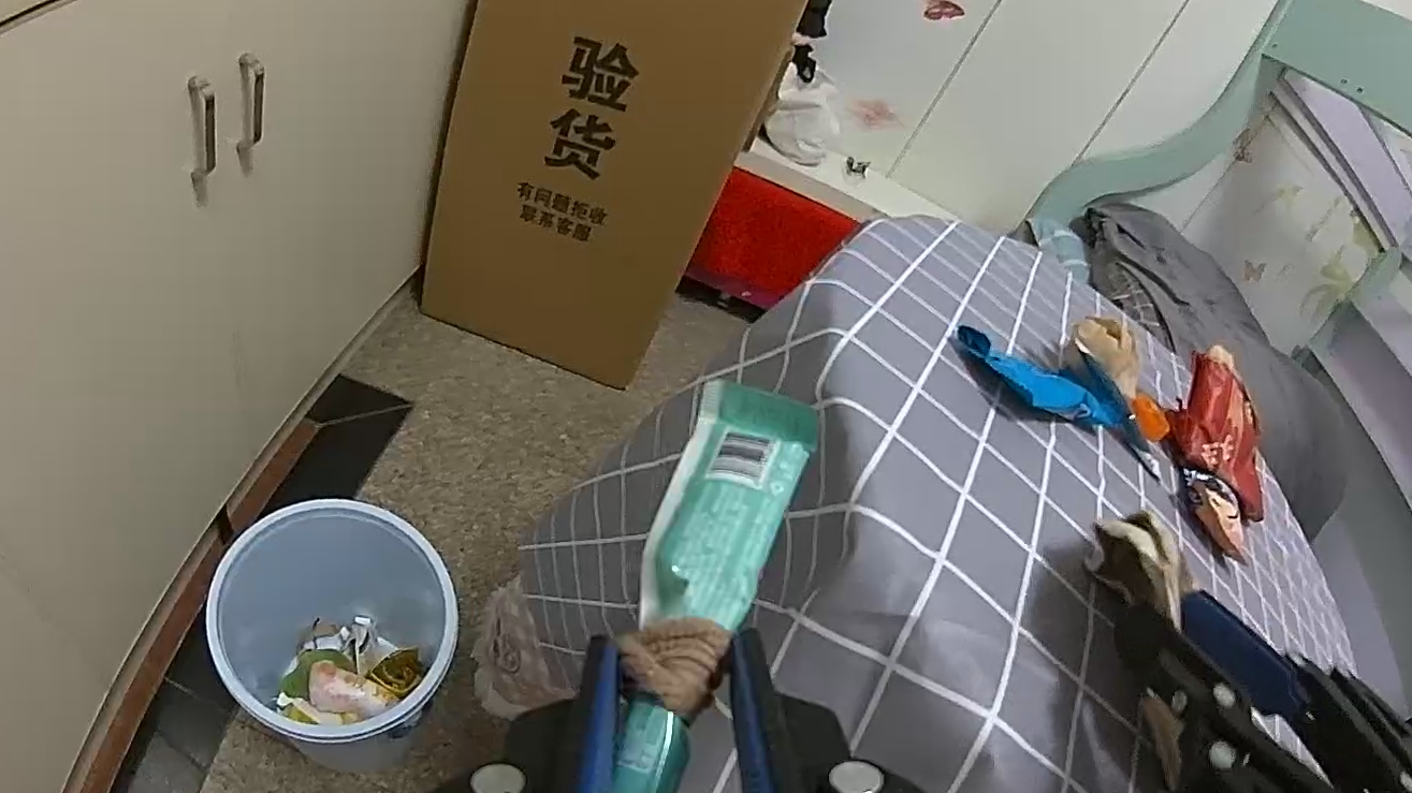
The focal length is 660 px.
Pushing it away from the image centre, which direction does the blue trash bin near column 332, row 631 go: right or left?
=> Left
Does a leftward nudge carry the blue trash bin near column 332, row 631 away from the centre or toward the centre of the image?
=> Away from the centre
